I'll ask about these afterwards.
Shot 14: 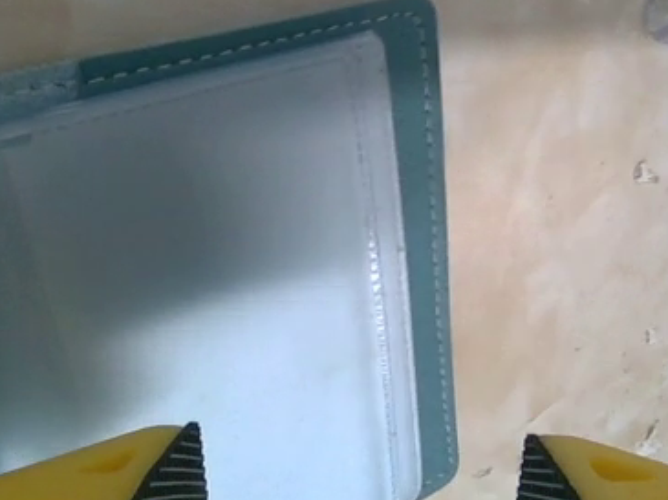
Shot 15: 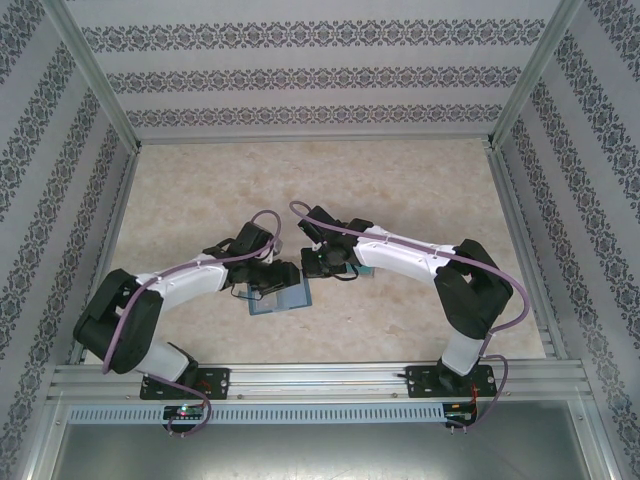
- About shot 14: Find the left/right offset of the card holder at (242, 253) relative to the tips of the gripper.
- 1.8 centimetres left
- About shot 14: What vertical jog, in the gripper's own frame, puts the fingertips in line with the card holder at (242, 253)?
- 1.8 centimetres up
